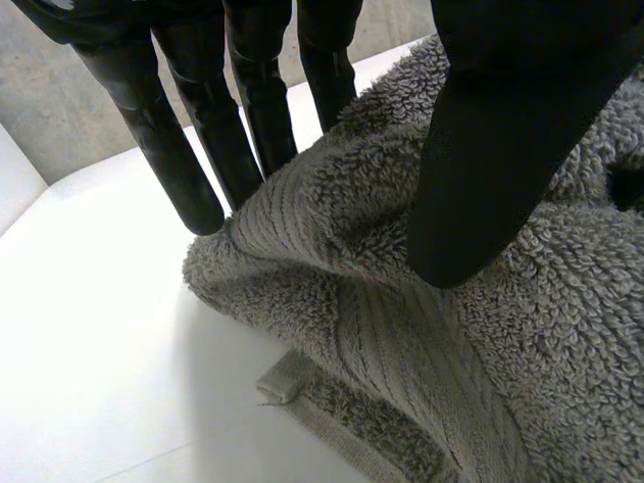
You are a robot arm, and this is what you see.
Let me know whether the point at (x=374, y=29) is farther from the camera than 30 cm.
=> yes
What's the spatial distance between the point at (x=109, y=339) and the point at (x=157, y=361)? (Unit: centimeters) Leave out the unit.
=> 4.7
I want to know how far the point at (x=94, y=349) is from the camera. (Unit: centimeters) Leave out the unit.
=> 26.3
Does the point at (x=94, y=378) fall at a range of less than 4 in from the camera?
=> no
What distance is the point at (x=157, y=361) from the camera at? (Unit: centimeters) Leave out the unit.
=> 24.6
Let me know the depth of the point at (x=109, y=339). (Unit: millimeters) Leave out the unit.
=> 267
